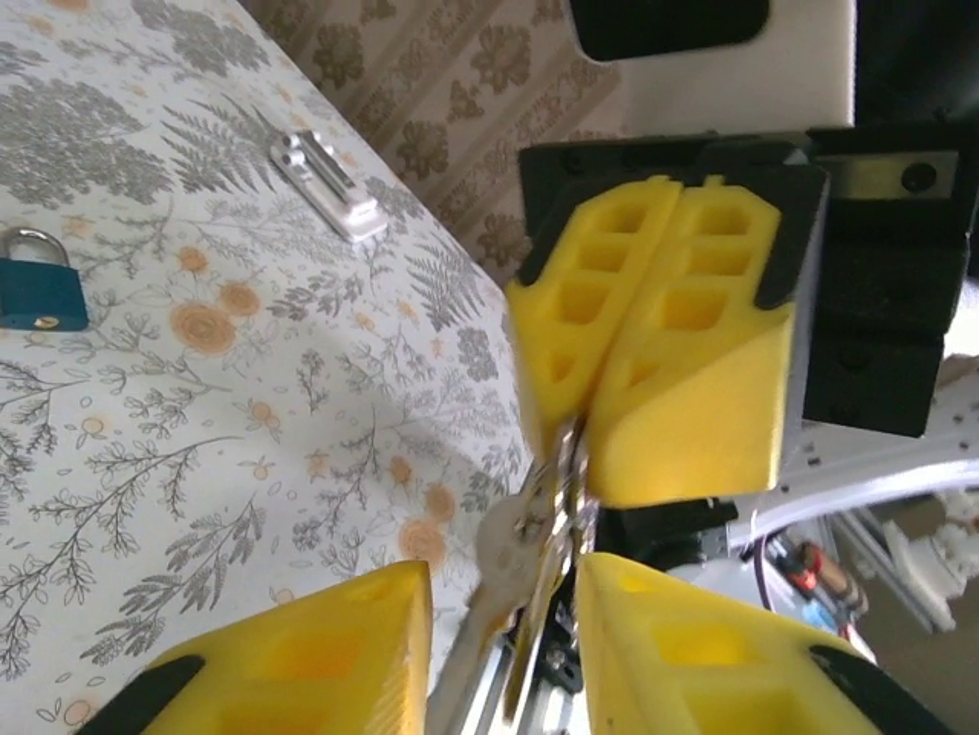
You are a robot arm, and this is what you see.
The padlock at [42, 297] lies ahead of the gripper tips, along the gripper axis, by 22 centimeters.
The side offset from the fingertips to the padlock at [42, 297] works out to 24 centimeters to the left.
